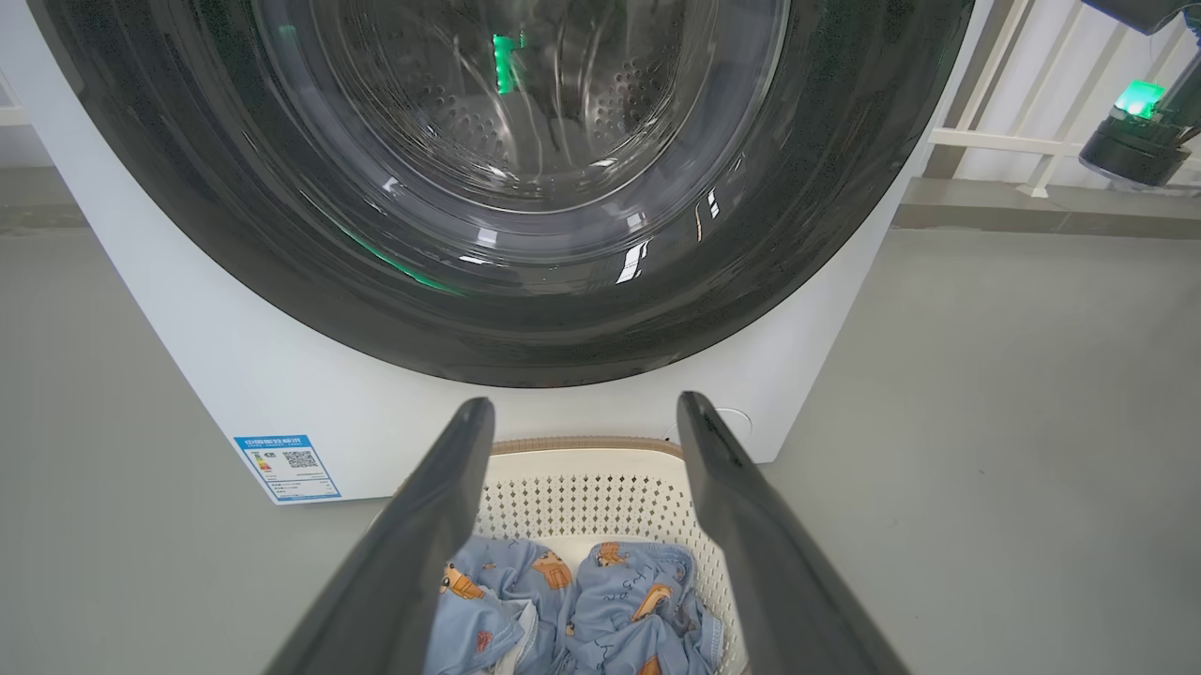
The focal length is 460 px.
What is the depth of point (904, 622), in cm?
43.6
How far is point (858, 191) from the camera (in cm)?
29.1
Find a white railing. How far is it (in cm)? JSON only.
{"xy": [1032, 94], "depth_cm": 108.9}
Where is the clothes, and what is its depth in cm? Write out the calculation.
Position in the image: (600, 601)
Endpoints: (570, 607), (706, 607)
Apparent size = 706 - 570 = 136 px
Actual size ≈ 11.5 cm
Depth = focal length · actual size / apparent size = 460 · 11.5 / 136 = 38.9 cm
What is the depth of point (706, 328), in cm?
35.0
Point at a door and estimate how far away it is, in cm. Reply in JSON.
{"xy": [525, 309], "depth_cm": 33.4}
